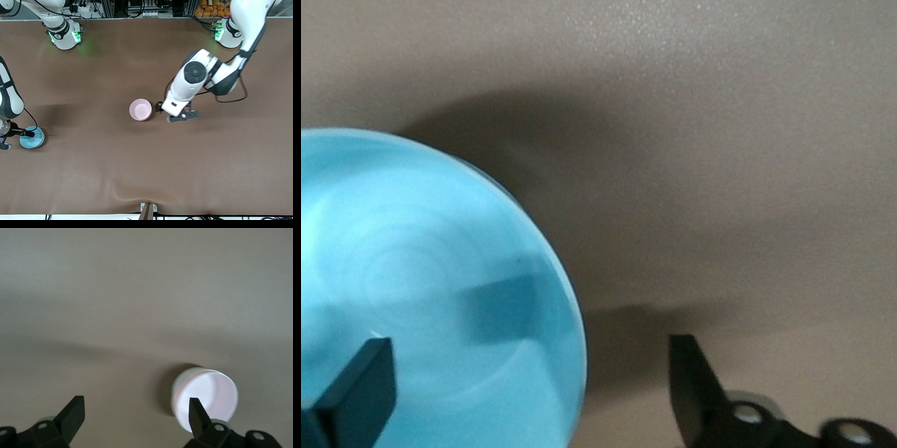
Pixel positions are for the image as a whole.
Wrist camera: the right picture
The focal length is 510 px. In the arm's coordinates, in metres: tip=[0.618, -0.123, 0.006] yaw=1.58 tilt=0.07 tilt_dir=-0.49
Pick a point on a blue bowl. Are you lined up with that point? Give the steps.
Blue bowl: at (360, 304)
Going straight down, the gripper lands at: (533, 347)
Offset right in the picture ~ -0.060 m
Offset up in the picture ~ 0.012 m
Picture right, in the arm's axes = (cos(yaw), sin(yaw)) = (cos(1.58), sin(1.58)) = (-0.009, 1.000)
Picture up, in the arm's axes = (-sin(yaw), cos(yaw)) = (-1.000, -0.009)
Move = offset right * picture right + offset up * picture up = -0.060 * (-0.009, 1.000) + 0.012 * (-1.000, -0.009) = (-0.011, -0.060) m
Target = tip + move = (0.618, -0.123) + (-0.011, -0.060) = (0.607, -0.183) m
Length of the move = sqrt((-0.011)**2 + (-0.060)**2) = 0.061 m
Lined up (within 0.02 m)? 0.061 >= 0.02, so no
